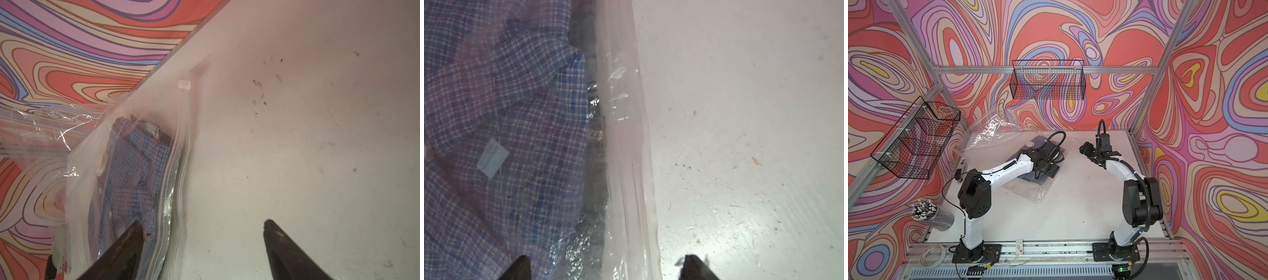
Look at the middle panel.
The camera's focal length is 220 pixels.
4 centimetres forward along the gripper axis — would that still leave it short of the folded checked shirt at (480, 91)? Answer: yes
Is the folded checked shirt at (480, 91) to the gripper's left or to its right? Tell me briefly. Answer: To center on the folded checked shirt at (480, 91), the arm must translate left.
